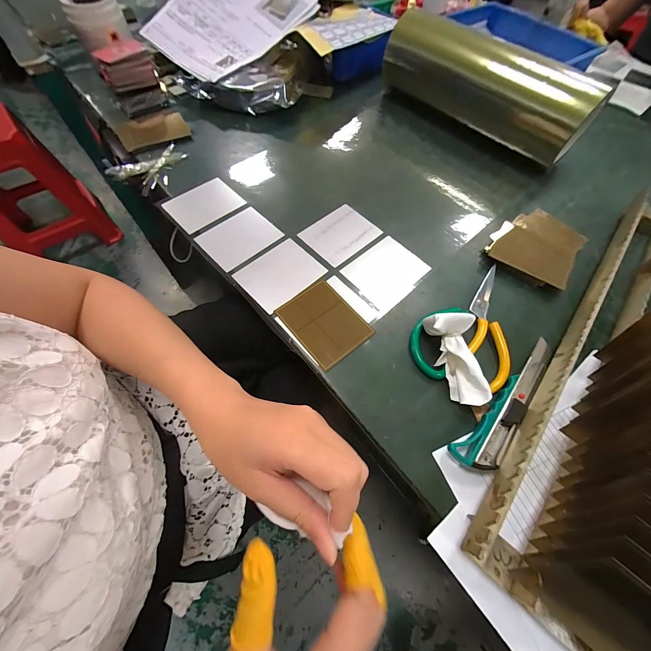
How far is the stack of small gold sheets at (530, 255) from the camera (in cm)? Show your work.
Edge pixels: (491, 234), (570, 272)
True size across the line of sight ≈ 12.5 cm
Size in the image = √((570 - 491)² + (272 - 234)²) = 88 px
Focal length ≈ 280 px
Depth = focal length · true size / size in the image = 280 · 12.5 / 88 = 39.8 cm
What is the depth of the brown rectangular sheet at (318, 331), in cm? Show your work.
Edge pixels: (296, 295), (350, 352)
True size across the line of sight ≈ 9.4 cm
Size in the image = √((350 - 296)² + (352 - 295)²) = 79 px
Depth = focal length · true size / size in the image = 280 · 9.4 / 79 = 33.3 cm
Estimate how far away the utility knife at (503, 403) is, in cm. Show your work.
Edge pixels: (548, 347), (453, 458)
True size across the line of sight ≈ 15.1 cm
Size in the image = √((548 - 453)² + (458 - 347)²) = 146 px
Depth = focal length · true size / size in the image = 280 · 15.1 / 146 = 29.0 cm
